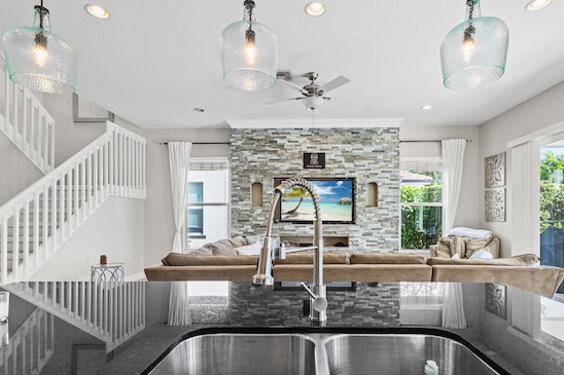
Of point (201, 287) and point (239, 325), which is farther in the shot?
point (201, 287)

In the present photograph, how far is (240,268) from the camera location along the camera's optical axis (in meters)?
2.73

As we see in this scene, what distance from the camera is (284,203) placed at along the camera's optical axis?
5761mm

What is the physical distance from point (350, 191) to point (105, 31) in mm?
4119

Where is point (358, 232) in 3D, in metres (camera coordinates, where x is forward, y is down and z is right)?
(5.60, 0.76, 1.29)

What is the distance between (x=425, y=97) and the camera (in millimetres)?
4359

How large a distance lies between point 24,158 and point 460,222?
272 inches

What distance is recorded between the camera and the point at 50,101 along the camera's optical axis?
563 centimetres

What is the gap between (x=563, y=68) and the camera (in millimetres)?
3443

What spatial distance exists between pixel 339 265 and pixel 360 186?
3.12 m

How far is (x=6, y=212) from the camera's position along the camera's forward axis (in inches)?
128

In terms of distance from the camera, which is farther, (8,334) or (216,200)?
(216,200)

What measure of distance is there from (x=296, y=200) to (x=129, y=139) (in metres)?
2.97

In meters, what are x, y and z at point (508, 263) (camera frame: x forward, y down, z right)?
(2.73, 0.63, 1.87)

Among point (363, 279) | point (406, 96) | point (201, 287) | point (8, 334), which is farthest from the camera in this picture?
point (406, 96)

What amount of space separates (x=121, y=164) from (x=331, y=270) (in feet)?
13.3

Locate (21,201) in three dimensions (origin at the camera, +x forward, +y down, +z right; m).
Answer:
(3.45, 0.15, -2.66)

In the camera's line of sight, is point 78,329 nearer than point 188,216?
Yes

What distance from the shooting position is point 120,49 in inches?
122

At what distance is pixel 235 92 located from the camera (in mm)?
4293

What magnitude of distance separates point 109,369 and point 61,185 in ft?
13.3

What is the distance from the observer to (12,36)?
1360 millimetres

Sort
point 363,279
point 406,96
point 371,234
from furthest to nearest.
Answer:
point 371,234
point 406,96
point 363,279
